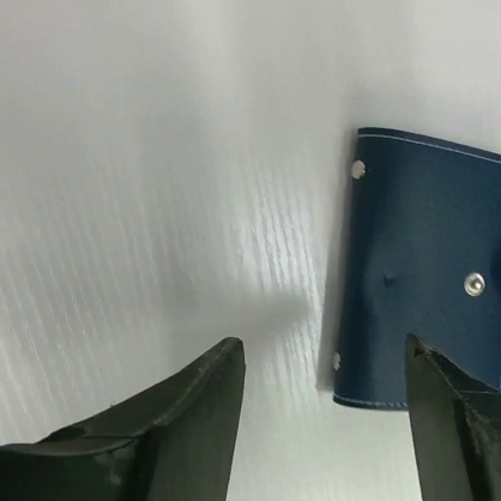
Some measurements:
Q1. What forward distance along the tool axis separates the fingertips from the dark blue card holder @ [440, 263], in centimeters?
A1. ~4.2 cm

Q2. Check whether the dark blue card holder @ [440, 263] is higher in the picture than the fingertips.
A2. yes

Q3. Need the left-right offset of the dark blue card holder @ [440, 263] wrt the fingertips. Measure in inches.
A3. right 1.8 in

